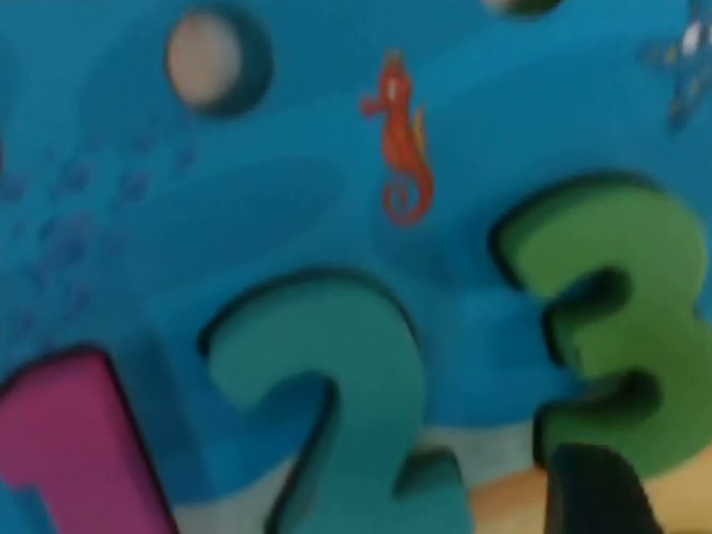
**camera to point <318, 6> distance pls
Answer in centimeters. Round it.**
Roughly 13 cm from the viewpoint.

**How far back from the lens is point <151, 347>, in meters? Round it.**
Depth: 0.14 m.

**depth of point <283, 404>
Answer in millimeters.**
Somewhere near 141 mm.

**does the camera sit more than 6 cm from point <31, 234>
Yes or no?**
yes

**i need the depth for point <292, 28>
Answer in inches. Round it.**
Maybe 5 in.

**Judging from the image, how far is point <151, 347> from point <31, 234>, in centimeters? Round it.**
~2 cm

